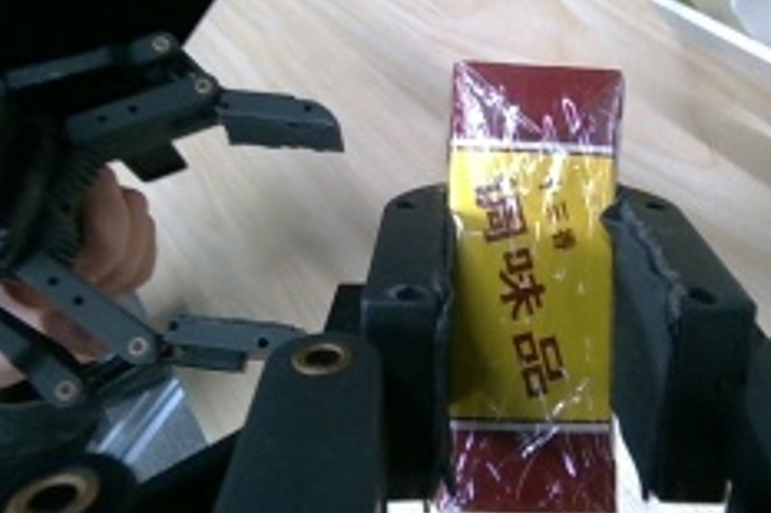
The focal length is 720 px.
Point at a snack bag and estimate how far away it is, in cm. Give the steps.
Position in the image: (534, 177)
Edges: (527, 509), (537, 66)
Span in pixels = √((537 − 527)² + (509 − 66)²) = 443 px
Actual span ≈ 6.2 cm
Depth = focal length × actual span ÷ span in pixels = 720 × 6.2 ÷ 443 = 10.1 cm
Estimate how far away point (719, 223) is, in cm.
23.6
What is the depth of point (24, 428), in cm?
30.2
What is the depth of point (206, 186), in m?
0.411
